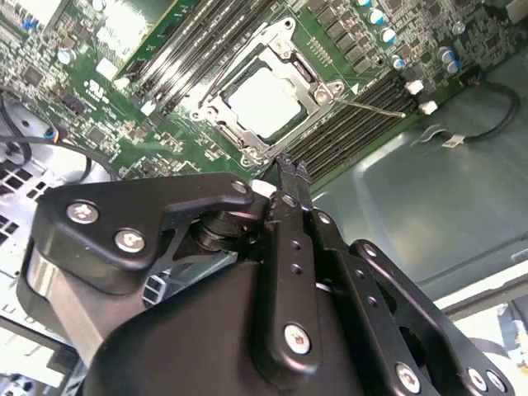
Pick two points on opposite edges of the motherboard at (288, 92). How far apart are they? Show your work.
Physical span ≈ 32.8 cm
Opposite edges: (19, 92), (456, 92)
Span in pixels = 456 − 19 = 437 px
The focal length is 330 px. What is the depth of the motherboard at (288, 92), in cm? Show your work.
Distance from the camera = focal length × physical span / span in pixels = 330 × 32.8 / 437 = 24.8 cm
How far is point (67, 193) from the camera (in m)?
0.072
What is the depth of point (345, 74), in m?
0.233
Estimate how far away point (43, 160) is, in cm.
29.9
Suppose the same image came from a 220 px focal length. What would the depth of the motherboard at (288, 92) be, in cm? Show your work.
Distance from the camera = focal length × physical span / span in pixels = 220 × 32.8 / 437 = 16.5 cm
